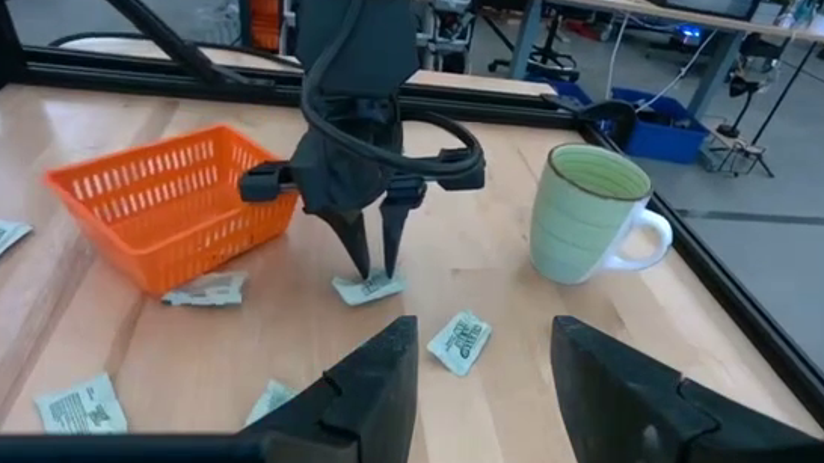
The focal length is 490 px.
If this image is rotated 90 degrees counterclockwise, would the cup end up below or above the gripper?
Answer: above
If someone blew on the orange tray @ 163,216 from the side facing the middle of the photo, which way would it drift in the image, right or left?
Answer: left
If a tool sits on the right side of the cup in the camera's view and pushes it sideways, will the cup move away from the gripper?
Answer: no
